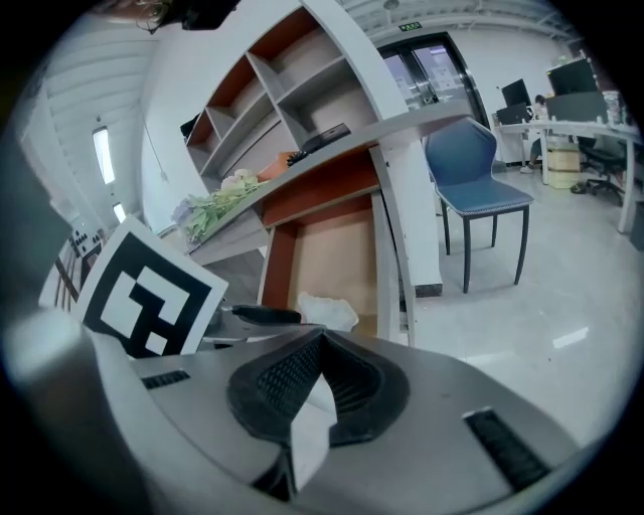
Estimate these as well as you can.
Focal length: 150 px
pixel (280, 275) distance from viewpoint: 260 mm
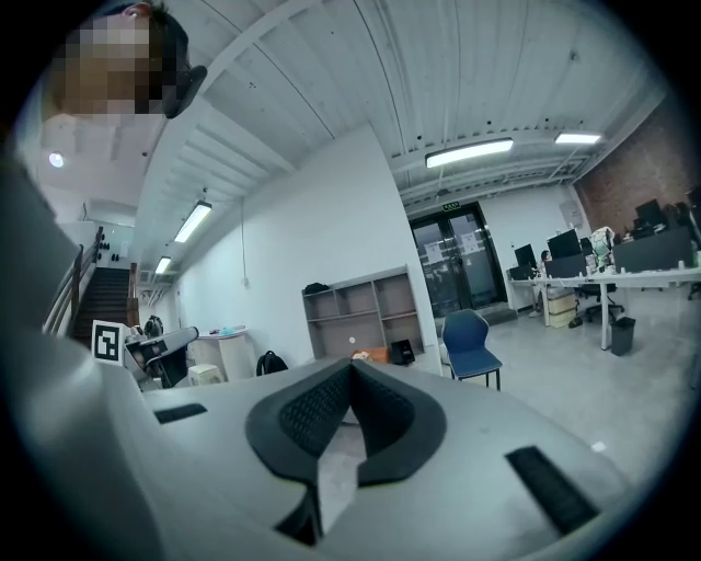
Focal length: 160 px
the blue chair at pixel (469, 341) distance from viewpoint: 1309 mm
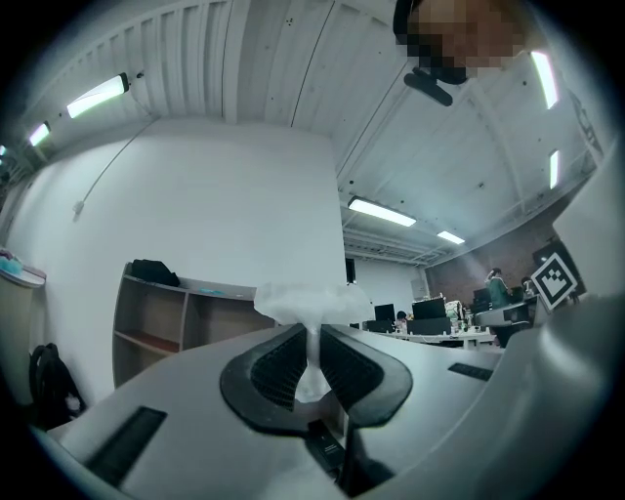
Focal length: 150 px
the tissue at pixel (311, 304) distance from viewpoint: 102 mm
